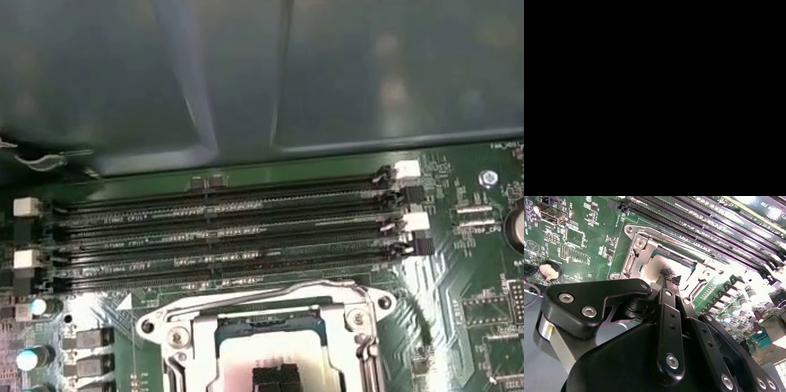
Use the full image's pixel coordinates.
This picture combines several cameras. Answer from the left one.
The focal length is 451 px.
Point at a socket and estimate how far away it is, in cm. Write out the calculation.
Location: (188, 380)
Edge pixels: (161, 352), (381, 357)
Apparent size = √((381 − 161)² + (357 − 352)²) = 220 px
Real size ≈ 8.4 cm
Distance = focal length × real size / apparent size = 451 × 8.4 / 220 = 17.2 cm
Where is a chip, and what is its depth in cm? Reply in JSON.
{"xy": [240, 354], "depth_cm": 16.8}
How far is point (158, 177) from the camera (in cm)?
18.9
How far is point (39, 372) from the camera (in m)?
0.174
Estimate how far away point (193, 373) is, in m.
0.169
